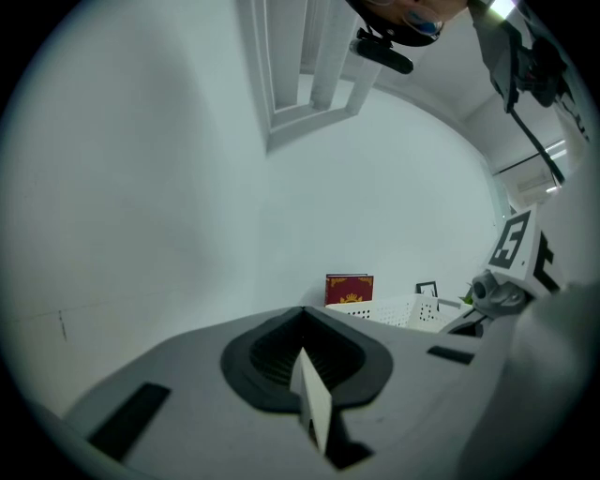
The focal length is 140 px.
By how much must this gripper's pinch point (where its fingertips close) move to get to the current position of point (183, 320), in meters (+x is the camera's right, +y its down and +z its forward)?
(-0.177, 0.064, 0.041)

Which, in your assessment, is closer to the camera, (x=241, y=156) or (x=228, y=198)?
(x=228, y=198)

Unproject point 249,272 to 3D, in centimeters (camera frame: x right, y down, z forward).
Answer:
(-18.6, 12.3, 48.5)

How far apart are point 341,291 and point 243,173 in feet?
1.636

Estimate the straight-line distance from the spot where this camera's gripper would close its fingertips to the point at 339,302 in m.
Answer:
0.413

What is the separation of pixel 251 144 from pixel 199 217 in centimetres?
36.3

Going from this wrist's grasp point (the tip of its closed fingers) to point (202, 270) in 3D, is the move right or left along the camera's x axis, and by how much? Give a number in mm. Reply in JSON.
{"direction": "left", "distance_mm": 179}

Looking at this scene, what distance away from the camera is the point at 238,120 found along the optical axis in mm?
286

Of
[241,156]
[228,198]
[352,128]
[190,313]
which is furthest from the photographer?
[352,128]

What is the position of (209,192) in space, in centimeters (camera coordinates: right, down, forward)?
(-16.8, -8.3, 22.5)

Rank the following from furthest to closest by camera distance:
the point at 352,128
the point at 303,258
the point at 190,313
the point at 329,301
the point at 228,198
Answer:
the point at 352,128
the point at 303,258
the point at 329,301
the point at 228,198
the point at 190,313

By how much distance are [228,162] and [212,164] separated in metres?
0.071

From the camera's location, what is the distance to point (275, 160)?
2.124 ft

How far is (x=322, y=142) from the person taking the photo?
2.232 ft

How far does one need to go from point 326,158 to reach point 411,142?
2.350 feet

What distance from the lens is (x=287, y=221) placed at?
60.8 centimetres

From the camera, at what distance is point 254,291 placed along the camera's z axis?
55.7 centimetres

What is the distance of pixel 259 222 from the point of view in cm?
60.0

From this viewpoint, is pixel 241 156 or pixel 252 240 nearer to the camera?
pixel 241 156

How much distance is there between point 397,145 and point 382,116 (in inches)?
11.45

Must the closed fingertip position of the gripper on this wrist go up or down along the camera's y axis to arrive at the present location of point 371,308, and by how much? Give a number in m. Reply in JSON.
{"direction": "down", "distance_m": 0.153}

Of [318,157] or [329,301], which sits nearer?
[329,301]

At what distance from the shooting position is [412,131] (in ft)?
2.513

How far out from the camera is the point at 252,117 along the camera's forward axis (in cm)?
37.8

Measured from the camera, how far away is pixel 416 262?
619 mm

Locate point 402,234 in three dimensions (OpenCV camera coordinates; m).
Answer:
(0.517, -0.017, 0.633)

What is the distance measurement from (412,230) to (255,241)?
78.0 centimetres
